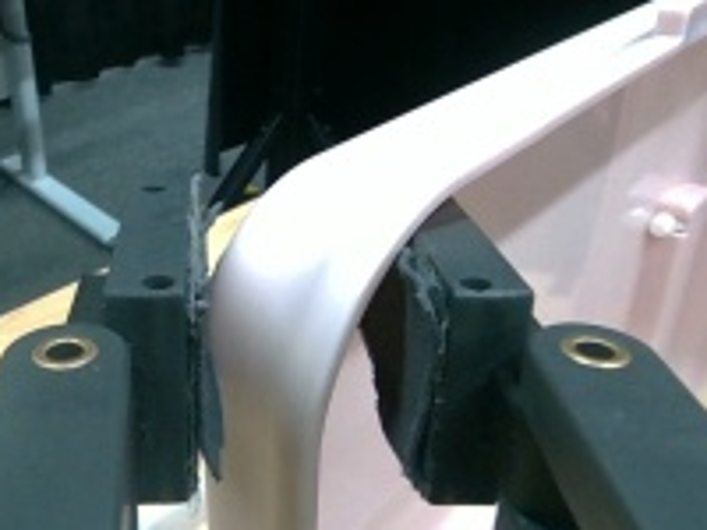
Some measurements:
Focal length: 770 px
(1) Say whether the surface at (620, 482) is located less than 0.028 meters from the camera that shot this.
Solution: No
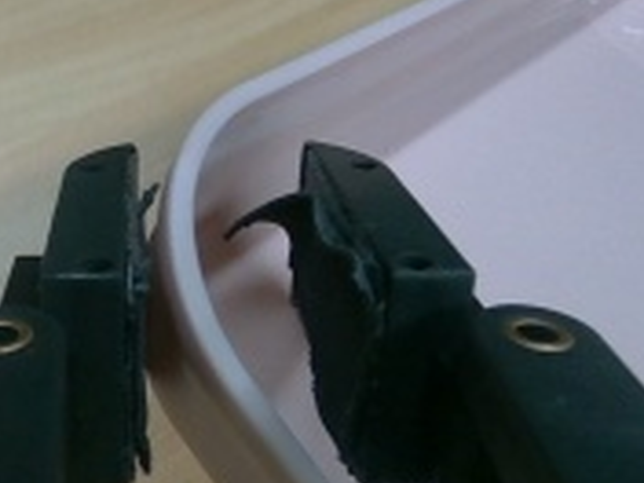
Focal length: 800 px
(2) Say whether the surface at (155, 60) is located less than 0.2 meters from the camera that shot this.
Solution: No
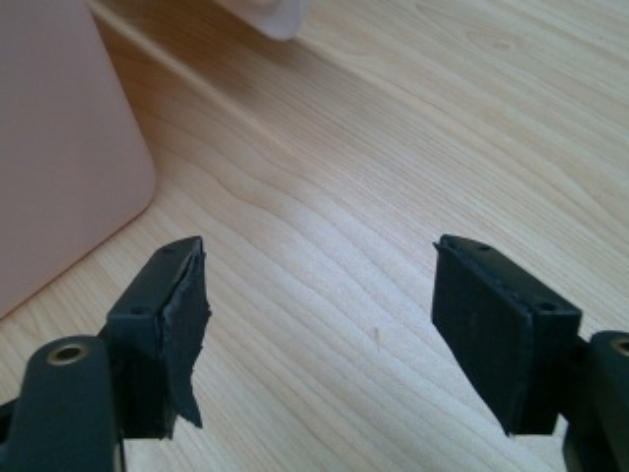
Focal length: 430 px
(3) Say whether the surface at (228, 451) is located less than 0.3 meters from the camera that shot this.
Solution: Yes
